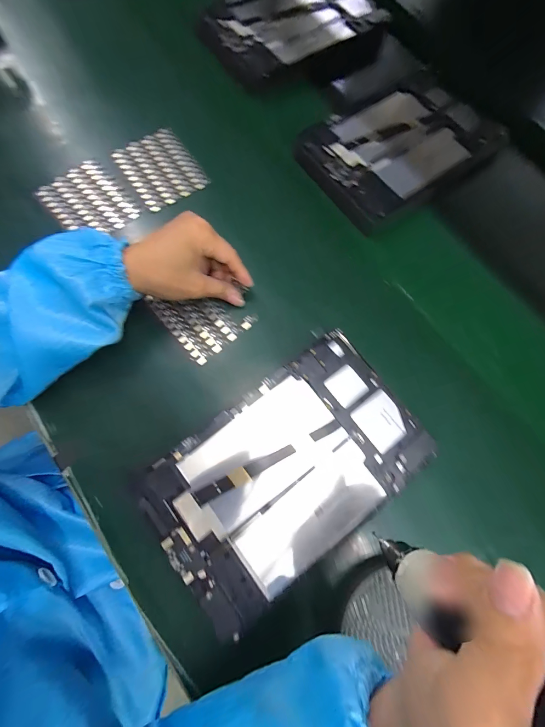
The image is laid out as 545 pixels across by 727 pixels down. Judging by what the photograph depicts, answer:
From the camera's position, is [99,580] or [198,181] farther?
[198,181]

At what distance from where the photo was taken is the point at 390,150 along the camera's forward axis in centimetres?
39.2

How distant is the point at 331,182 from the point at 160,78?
0.310 meters

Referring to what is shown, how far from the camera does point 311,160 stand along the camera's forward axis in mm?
369

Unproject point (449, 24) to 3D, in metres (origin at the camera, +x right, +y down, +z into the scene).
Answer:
(0.377, -0.720, 0.670)

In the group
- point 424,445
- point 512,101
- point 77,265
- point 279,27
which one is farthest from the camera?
point 512,101

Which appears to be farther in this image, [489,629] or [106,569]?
[106,569]

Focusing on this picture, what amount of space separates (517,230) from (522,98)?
1.717 feet

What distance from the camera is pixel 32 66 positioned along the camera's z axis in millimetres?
453

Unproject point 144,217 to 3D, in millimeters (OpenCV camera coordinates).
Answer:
(-146, -166, 361)

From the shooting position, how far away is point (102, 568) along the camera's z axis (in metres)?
0.332

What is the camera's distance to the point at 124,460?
309mm

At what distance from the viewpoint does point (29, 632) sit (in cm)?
26.3

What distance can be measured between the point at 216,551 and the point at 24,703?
162 millimetres

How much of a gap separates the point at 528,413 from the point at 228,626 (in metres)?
0.363

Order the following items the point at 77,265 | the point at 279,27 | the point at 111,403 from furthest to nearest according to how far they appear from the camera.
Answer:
the point at 279,27 > the point at 111,403 > the point at 77,265

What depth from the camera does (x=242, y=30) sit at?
41.5 centimetres

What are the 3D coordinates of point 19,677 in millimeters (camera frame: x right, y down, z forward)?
(-187, 231, 233)

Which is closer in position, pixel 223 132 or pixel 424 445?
pixel 424 445

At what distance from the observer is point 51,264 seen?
0.815 ft

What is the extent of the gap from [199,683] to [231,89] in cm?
66.5

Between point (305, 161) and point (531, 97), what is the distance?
0.800 metres

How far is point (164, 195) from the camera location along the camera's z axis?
14.49 inches
